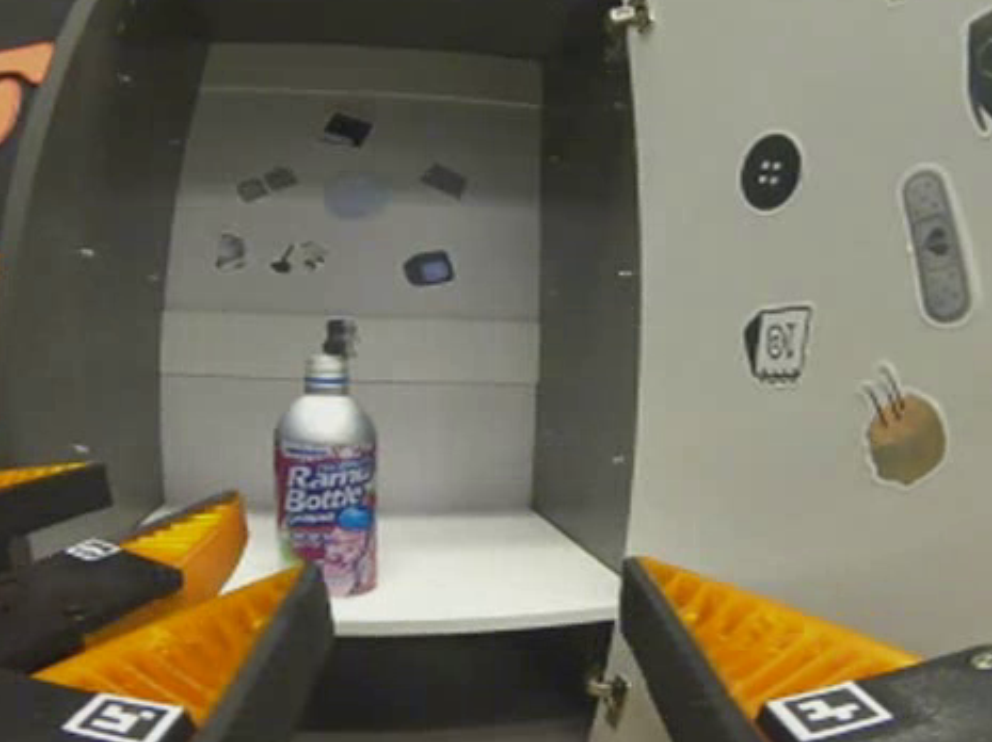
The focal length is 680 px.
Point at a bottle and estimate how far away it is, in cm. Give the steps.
Position in the image: (327, 485)
Opposite edges: (274, 458), (378, 458)
Apparent size = 378 - 274 = 104 px
Physical size ≈ 6.6 cm
Distance from the camera = focal length · physical size / apparent size = 680 · 6.6 / 104 = 43.2 cm
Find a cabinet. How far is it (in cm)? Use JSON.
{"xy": [99, 165], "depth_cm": 40.6}
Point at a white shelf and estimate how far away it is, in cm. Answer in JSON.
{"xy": [474, 574], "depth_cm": 47.3}
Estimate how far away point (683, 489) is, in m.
0.33
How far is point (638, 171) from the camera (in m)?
0.40
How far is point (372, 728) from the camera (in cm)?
51.0
